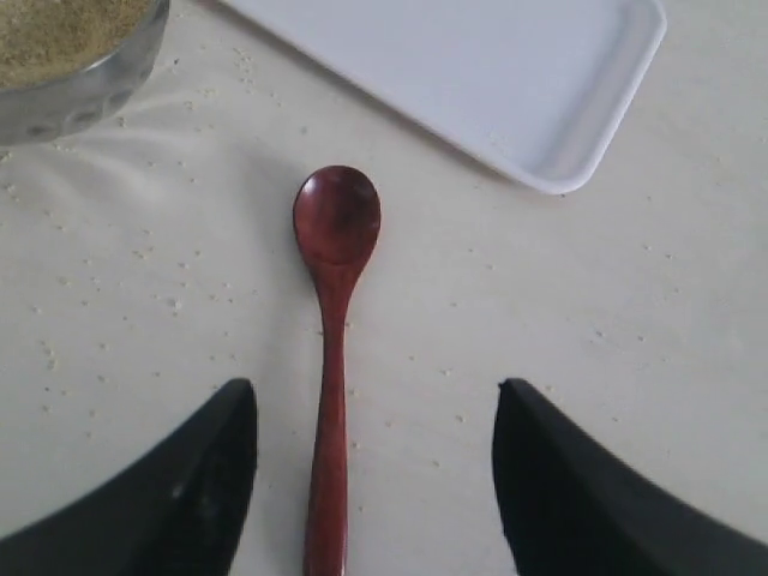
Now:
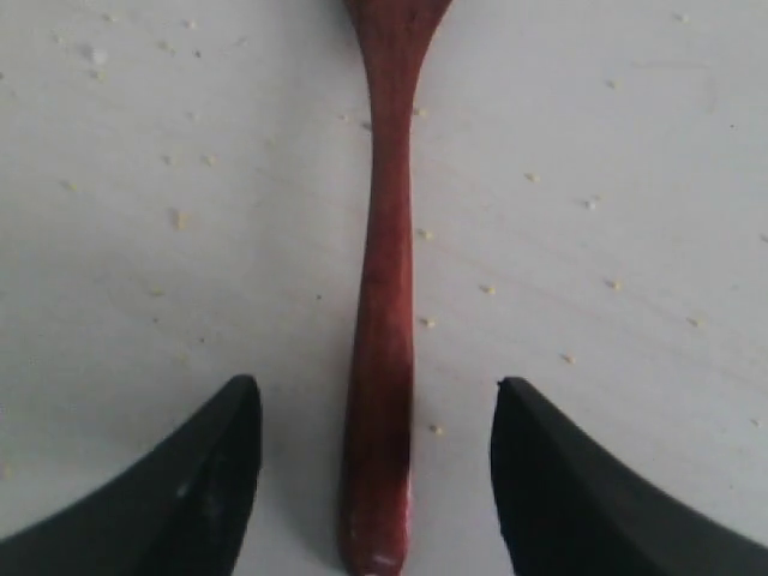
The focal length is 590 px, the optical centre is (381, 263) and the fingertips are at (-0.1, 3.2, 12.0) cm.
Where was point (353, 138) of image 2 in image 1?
[313, 340]
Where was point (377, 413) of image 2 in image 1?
[326, 495]
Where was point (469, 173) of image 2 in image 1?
[379, 357]
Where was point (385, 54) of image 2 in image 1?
[330, 295]
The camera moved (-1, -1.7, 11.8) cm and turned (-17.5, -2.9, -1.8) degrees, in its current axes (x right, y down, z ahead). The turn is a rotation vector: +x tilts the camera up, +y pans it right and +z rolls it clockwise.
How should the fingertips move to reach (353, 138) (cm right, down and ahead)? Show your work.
In image 1: (313, 340)
Lens distortion: small, but the point shifts too little to triangulate reliably
Depth by eye ≈ 14.6 cm
Right of the camera = (x - centre x) × depth / focal length = (353 - 381) × 14.6 / 590 = -0.7 cm
Down from the camera = (y - centre y) × depth / focal length = (138 - 263) × 14.6 / 590 = -3.1 cm
From the fingertips = (right, down, depth) - fingertips = (-0.7, -3.1, 14.6) - (-0.1, 3.2, 12.0) = (-0.6, -6.3, 2.6) cm
If I closed now, would that point be between the fingertips? no
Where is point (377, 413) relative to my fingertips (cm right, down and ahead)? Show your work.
In image 1: (326, 495)
Lens distortion: small
Corrected for the turn = (326, 495) rotated by (17.5, 2.9, 1.8) degrees = (355, 302)
Shift in y = 302 - 413 = -111 px
Pixels from centre = 302 - 263 = 39 px
Depth = (focal length × move down - pixels from centre × move ahead) / shift = (590 × (-1.7) - 39 × 11.8) / (-111) = (-1003 - 460.2) / (-111) = -1463.2 / (-111) = 13.2 cm
Right of the camera = (x - centre x) × depth / focal length = (377 - 381) × 13.2 / 590 = -0.1 cm
Down from the camera = (y - centre y) × depth / focal length = (413 - 263) × 13.2 / 590 = 3.4 cm
From the fingertips = (right, down, depth) - fingertips = (-0.1, 3.4, 13.2) - (-0.1, 3.2, 12.0) = (0.0, 0.2, 1.2) cm
If I closed now, would that point be between the fingertips? maybe
